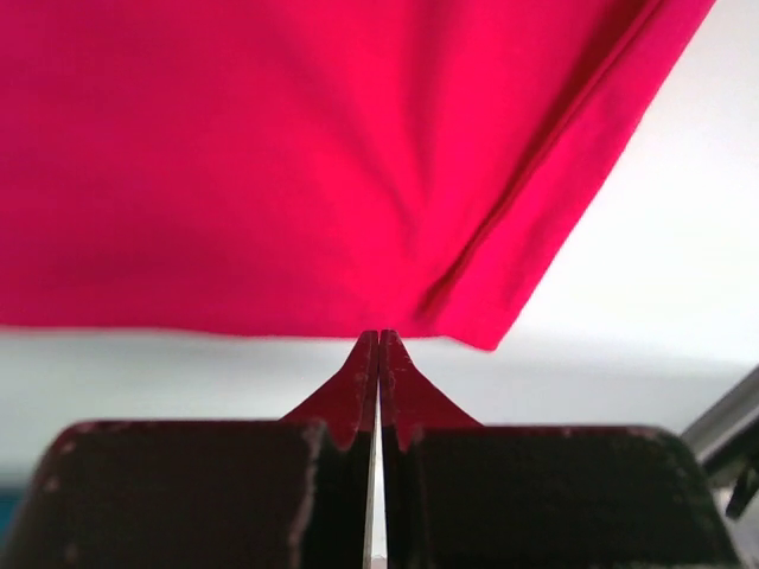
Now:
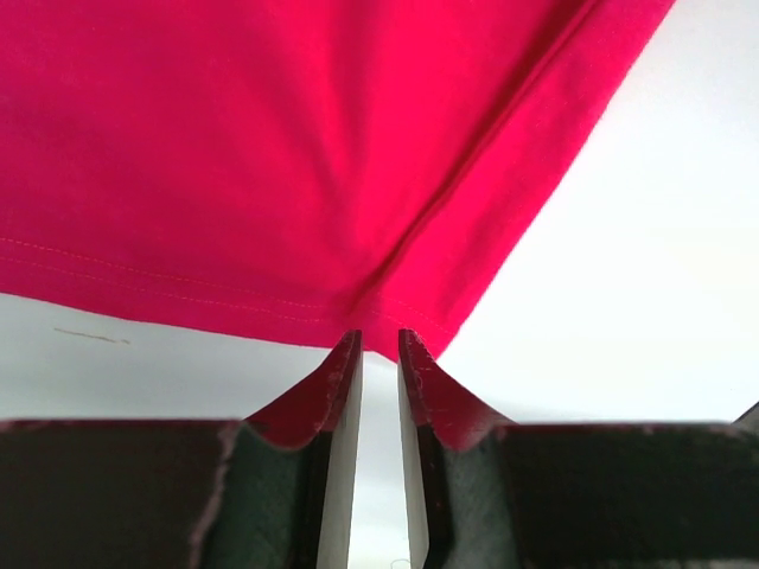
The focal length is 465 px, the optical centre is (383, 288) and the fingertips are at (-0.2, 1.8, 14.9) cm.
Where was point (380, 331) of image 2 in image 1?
[454, 323]
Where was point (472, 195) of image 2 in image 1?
[529, 203]
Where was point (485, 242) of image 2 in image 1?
[540, 241]
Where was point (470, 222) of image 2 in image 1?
[528, 225]
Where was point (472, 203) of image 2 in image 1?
[529, 210]
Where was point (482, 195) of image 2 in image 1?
[537, 202]
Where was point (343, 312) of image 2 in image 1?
[419, 308]
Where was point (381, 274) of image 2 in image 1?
[452, 274]
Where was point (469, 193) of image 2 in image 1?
[526, 202]
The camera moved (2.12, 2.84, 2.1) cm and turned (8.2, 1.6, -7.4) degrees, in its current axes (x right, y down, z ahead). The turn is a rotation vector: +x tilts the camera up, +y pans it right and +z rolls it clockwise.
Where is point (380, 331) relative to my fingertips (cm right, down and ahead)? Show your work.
In image 1: (454, 323)
Lens distortion: small
Without the rotation = (454, 323) rotated by (-8.2, -1.6, 7.4) degrees = (433, 399)
Shift in y = 399 - 331 = 68 px
Pixels from centre = 399 - 288 = 111 px
Depth = (focal length * move down - pixels from centre * move ahead) / shift = (465 * 2.84 - 111 * 2.1) / 68 = (1320.6 - 233.1) / 68 = 1087.5 / 68 = 16.0 cm
Right of the camera = (x - centre x) * depth / focal length = (380 - 383) * 16.0 / 465 = -0.1 cm
Down from the camera = (y - centre y) * depth / focal length = (331 - 288) * 16.0 / 465 = 1.5 cm
Offset = (right, down, depth) - fingertips = (-0.1, 1.5, 16.0) - (-0.2, 1.8, 14.9) = (0.1, -0.3, 1.1) cm
Between the fingers? maybe
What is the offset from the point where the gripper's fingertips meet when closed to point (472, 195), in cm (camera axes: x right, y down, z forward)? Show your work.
In image 1: (529, 203)
Lens distortion: small
Without the rotation = (529, 203) rotated by (-8.2, -1.6, 7.4) degrees = (518, 289)
Shift in y = 289 - 195 = 94 px
Pixels from centre = 289 - 288 = 1 px
Depth = (focal length * move down - pixels from centre * move ahead) / shift = (465 * 2.84 - 1 * 2.1) / 94 = (1320.6 - 2.1) / 94 = 1318.5 / 94 = 14.0 cm
Right of the camera = (x - centre x) * depth / focal length = (472 - 383) * 14.0 / 465 = 2.7 cm
Down from the camera = (y - centre y) * depth / focal length = (195 - 288) * 14.0 / 465 = -2.8 cm
Offset = (right, down, depth) - fingertips = (2.7, -2.8, 14.0) - (-0.2, 1.8, 14.9) = (2.9, -4.6, -0.9) cm
Between the fingers? no
